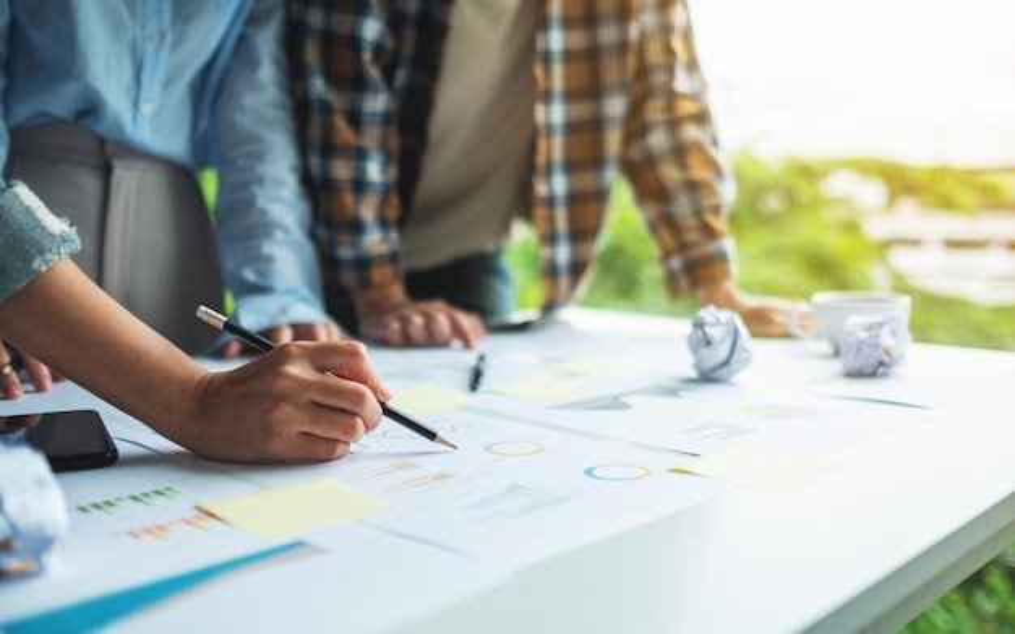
Query: how wide would u say the crumpled paper ball near (719, 344) is
Use cm. Just the number.
Result: 5.9
Query: Can you tell how far the yellow sticky note near (294, 508) is from the camera, in cm? Just the number.
Result: 86.2
Query: Depth estimate for the crumpled paper ball near (719, 344), please. Use cm. Just the number.
Result: 120.5
Query: How far is the crumpled paper ball near (719, 344) to the yellow sticky note near (294, 508), in cm? Just the number.
Result: 45.7
